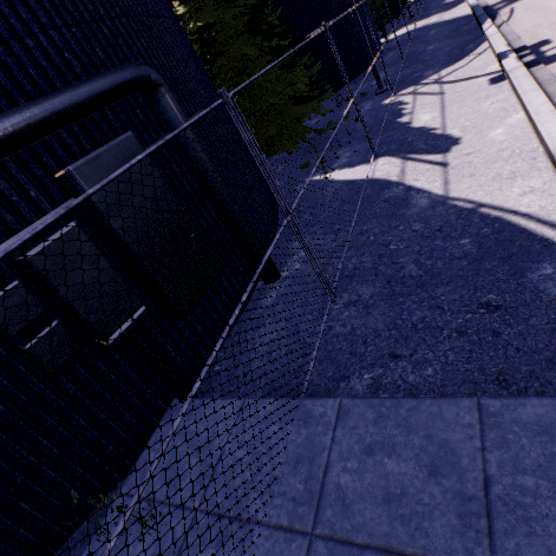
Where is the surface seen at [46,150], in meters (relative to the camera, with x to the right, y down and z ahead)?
(-2.62, -1.45, 4.12)

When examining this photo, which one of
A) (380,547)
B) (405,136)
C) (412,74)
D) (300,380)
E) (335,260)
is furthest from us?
(412,74)

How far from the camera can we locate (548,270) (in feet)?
15.0

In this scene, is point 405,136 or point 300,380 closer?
point 300,380

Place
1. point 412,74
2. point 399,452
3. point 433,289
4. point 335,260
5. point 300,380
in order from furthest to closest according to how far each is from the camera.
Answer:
1. point 412,74
2. point 335,260
3. point 433,289
4. point 300,380
5. point 399,452

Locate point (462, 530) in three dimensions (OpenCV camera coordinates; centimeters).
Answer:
(123, 168, 267)

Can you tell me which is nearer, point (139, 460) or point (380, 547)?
point (380, 547)

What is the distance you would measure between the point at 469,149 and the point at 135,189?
6864 mm

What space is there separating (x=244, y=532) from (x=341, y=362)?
1970 millimetres

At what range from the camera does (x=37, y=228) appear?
2.12 meters

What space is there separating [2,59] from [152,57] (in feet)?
8.15

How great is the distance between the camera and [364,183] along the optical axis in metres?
8.02

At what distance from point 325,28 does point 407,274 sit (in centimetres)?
573

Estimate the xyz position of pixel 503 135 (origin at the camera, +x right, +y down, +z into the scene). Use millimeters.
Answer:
(4586, -2934, 7717)

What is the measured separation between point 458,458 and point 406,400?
0.66 meters

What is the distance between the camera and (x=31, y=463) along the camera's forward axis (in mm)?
4076

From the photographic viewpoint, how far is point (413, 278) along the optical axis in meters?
5.44

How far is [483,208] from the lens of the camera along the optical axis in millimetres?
6126

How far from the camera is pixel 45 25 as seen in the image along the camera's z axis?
4.23 meters

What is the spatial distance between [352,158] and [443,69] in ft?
22.2

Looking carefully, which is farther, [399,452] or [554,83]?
[554,83]

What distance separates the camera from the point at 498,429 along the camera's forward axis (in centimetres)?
305

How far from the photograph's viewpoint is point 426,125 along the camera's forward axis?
32.4 ft
